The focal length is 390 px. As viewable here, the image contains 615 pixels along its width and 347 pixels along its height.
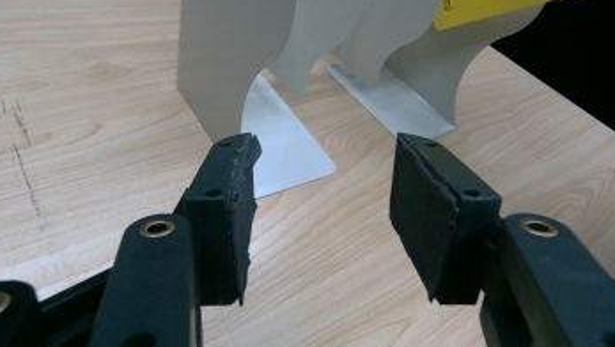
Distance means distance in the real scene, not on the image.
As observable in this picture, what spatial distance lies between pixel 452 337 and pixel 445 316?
14 millimetres

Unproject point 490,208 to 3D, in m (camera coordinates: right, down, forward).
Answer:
(0.036, 0.007, 0.077)

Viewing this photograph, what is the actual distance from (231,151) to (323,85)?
31.2 centimetres

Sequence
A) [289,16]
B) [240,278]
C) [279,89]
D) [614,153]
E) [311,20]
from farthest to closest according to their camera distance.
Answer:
[614,153] → [279,89] → [311,20] → [289,16] → [240,278]

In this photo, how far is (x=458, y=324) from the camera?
0.824 ft

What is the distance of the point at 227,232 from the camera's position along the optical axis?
0.266 ft

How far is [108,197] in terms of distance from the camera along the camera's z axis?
0.241 m

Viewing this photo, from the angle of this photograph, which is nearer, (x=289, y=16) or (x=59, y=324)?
(x=59, y=324)

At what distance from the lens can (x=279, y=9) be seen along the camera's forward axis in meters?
0.185

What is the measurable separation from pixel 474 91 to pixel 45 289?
486 mm

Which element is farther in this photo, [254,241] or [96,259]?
[254,241]

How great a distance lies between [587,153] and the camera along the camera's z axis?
464 millimetres

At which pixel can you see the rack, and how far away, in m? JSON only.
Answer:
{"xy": [241, 61], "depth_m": 0.228}

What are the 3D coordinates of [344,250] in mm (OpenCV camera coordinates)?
(25, 53, 266)

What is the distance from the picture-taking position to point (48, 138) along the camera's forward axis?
0.258m

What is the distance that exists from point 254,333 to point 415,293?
113 mm

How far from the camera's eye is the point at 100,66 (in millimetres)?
324

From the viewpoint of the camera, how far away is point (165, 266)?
0.065 meters
